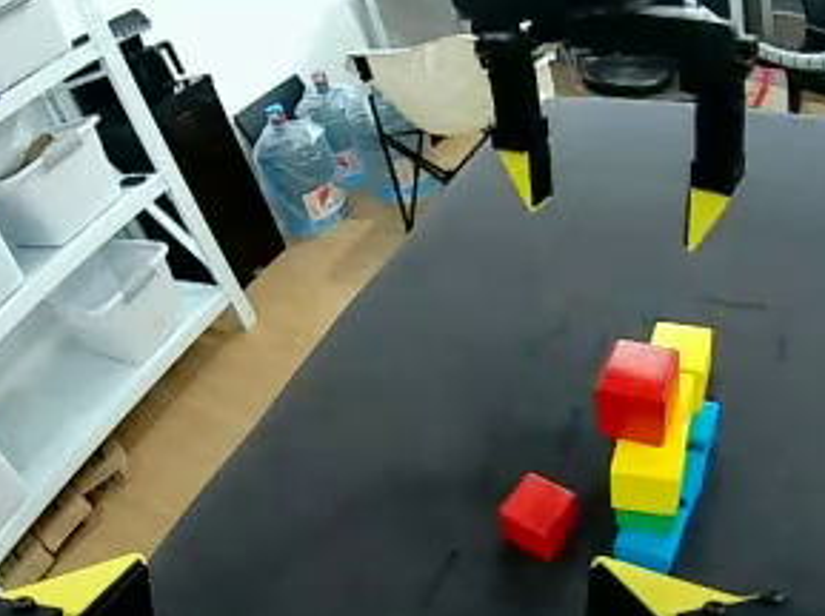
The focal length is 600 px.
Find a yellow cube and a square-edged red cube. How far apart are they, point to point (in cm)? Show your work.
Yellow cube: at (695, 335), depth: about 26.4 cm
Square-edged red cube: at (543, 511), depth: about 28.9 cm
Offset across the image: about 11.5 cm
Depth offset = 28.9 - 26.4 = 2.5 cm
Straight-line distance = sqrt(offset across the image^2 + depth offset^2) = sqrt(11.5^2 + 2.5^2) = 11.8 cm
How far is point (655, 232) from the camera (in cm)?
46.6
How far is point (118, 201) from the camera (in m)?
1.394
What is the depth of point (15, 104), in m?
1.089
